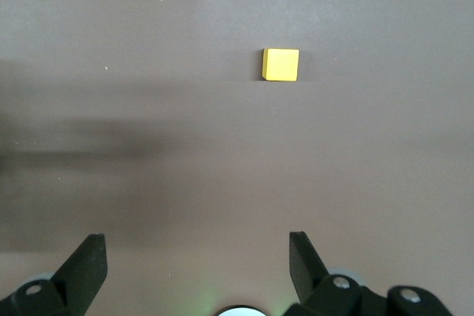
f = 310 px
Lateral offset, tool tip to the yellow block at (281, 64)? That's 115 millimetres right.
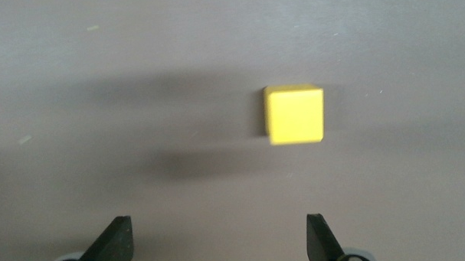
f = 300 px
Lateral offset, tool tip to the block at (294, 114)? That's 63 millimetres right.
